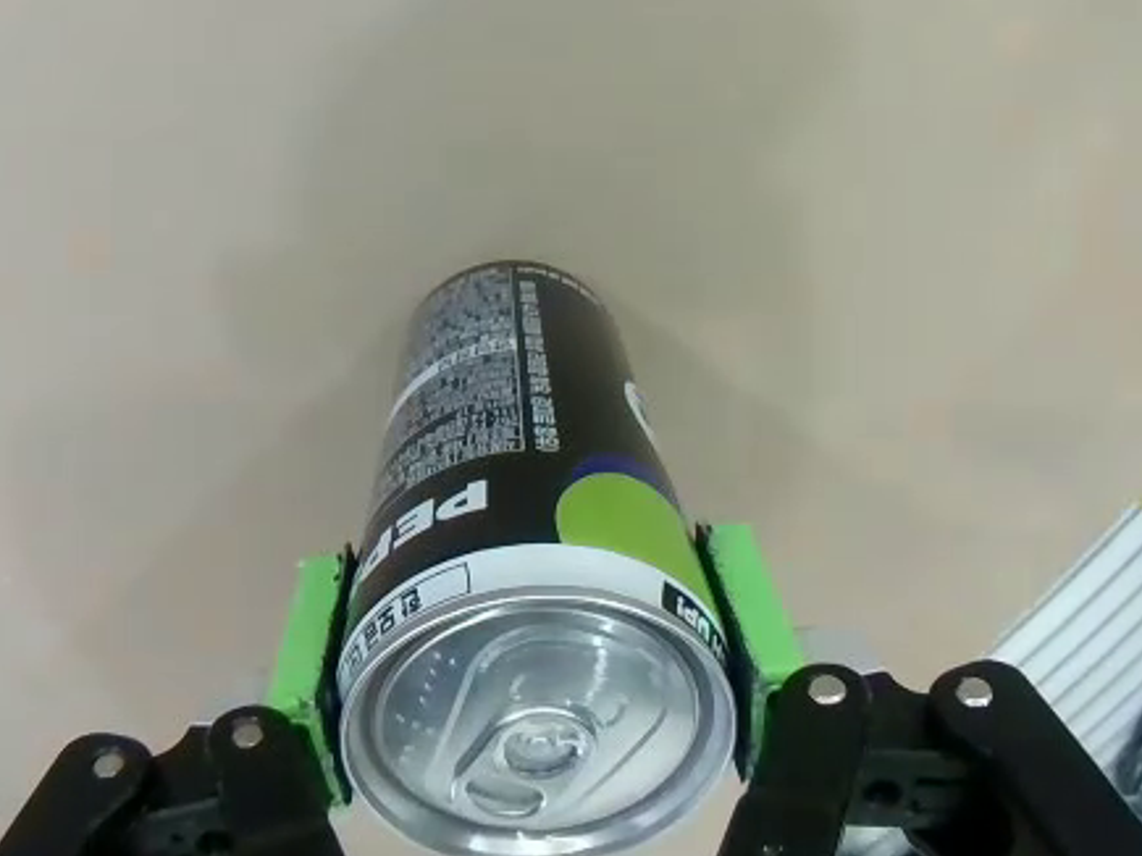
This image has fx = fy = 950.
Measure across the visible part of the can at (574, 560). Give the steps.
Physical size ≈ 4.8 cm
Opposite edges: (356, 576), (694, 552)
Size in pixels = sqrt((694 - 356)^2 + (576 - 552)^2) = 339 px
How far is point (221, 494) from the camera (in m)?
0.261
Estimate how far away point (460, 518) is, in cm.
12.9
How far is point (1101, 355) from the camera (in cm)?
26.2
